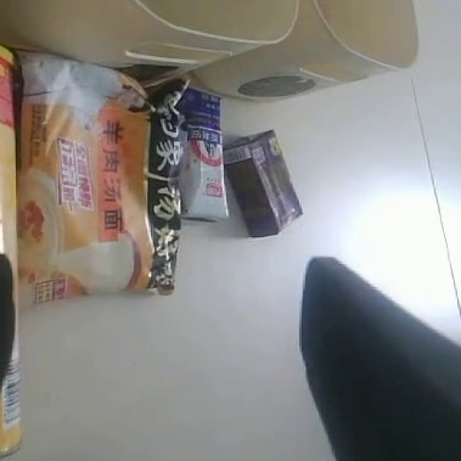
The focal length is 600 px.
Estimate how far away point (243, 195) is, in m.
0.530
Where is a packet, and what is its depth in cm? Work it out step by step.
Location: (100, 153)
Edges: (98, 293), (102, 67)
Span in the image = √((102 − 98)² + (293 − 67)²) = 226 px
Actual span ≈ 14.4 cm
Distance = focal length × actual span ÷ span in the image = 600 × 14.4 ÷ 226 = 38.2 cm
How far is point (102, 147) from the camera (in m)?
0.382
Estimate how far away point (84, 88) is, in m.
0.369
